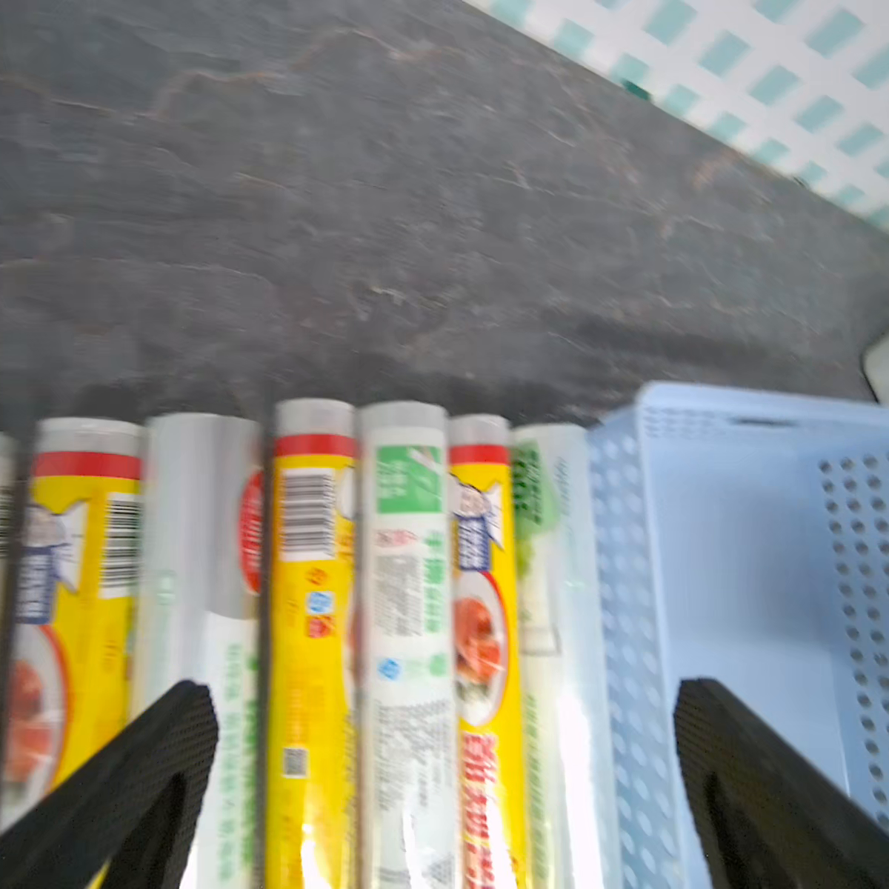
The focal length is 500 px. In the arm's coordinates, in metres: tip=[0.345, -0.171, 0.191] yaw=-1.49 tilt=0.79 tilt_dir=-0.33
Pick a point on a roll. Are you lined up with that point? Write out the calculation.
Roll: pixel (407, 631)
Where the gripper would land, going straight down: (316, 630)
Error right in the picture: about 0.041 m
Error up in the picture: about -0.001 m
Picture right, in the arm's axes = (cos(yaw), sin(yaw)) = (cos(-1.49), sin(-1.49)) = (0.081, -0.997)
Picture up, in the arm's axes = (-sin(yaw), cos(yaw)) = (0.997, 0.081)
Move = error right * picture right + error up * picture up = 0.041 * (0.081, -0.997) + (-0.001) * (0.997, 0.081) = (0.002, -0.041) m
Target = tip + move = (0.345, -0.171) + (0.002, -0.041) = (0.347, -0.212) m
Distance to move = sqrt(0.002^2 + (-0.041)^2) = 0.041 m
Lined up (within 0.02 m)? 0.041 >= 0.02, so no
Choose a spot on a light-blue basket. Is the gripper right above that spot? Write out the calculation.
Light-blue basket: pixel (773, 560)
Where the gripper would land, going straight down: (316, 630)
Error right in the picture: about 0.345 m
Error up in the picture: about 0.028 m
Picture right, in the arm's axes = (cos(yaw), sin(yaw)) = (cos(-1.49), sin(-1.49)) = (0.081, -0.997)
Picture up, in the arm's axes = (-sin(yaw), cos(yaw)) = (0.997, 0.081)
Move = error right * picture right + error up * picture up = 0.345 * (0.081, -0.997) + 0.028 * (0.997, 0.081) = (0.056, -0.342) m
Target = tip + move = (0.345, -0.171) + (0.056, -0.342) = (0.401, -0.513) m
Distance to move = sqrt(0.056^2 + (-0.342)^2) = 0.347 m
Lined up (within 0.02 m)? 0.347 >= 0.02, so no
